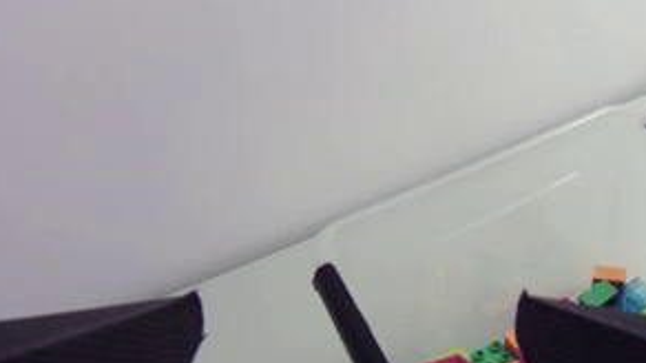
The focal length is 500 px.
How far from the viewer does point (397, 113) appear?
60.5cm

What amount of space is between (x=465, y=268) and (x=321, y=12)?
317 mm

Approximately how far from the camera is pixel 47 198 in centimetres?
52.0

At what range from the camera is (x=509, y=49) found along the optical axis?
0.61 m

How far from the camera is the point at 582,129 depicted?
1.155 ft

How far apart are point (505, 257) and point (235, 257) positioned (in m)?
0.36

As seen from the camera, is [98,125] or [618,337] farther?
[98,125]

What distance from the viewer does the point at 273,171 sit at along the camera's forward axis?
1.941 ft

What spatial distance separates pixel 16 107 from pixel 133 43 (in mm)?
149

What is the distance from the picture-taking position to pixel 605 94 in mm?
692

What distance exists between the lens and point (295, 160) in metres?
0.59

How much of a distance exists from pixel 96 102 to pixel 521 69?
0.53 meters

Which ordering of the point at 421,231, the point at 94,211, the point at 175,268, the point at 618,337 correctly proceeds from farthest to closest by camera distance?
the point at 175,268, the point at 94,211, the point at 421,231, the point at 618,337

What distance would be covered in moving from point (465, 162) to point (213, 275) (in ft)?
1.21

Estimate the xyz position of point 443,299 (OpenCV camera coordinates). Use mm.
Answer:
(91, 90, 366)

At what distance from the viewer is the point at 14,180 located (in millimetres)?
497

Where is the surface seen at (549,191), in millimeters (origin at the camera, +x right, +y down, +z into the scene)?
(175, 8, 361)

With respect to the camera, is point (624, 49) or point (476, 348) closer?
point (476, 348)

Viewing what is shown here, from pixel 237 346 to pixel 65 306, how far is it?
263 mm

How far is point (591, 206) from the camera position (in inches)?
14.91

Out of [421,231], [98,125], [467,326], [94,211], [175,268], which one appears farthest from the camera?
[175,268]

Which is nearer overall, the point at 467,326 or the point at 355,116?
the point at 467,326

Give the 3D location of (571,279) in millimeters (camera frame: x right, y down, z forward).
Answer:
(220, 89, 402)
